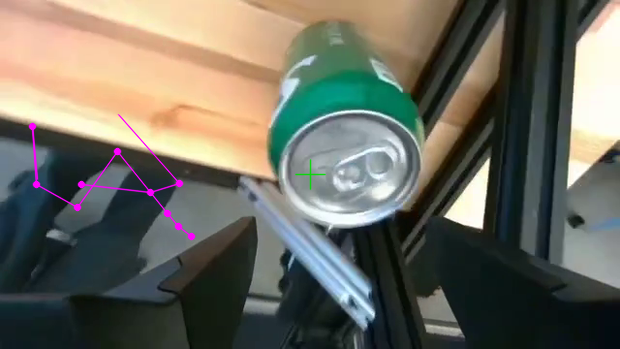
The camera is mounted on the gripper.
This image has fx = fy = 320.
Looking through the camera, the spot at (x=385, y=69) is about 0.13 m away.
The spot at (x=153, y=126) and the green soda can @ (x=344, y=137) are 0.19 m apart.
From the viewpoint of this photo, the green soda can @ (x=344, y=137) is 0.11 m away.
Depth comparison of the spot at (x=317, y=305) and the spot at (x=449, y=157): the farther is the spot at (x=317, y=305).
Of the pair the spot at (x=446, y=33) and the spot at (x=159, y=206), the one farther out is the spot at (x=159, y=206).
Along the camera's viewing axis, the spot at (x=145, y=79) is 0.22 m out.
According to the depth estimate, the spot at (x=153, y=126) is 0.24 m from the camera.
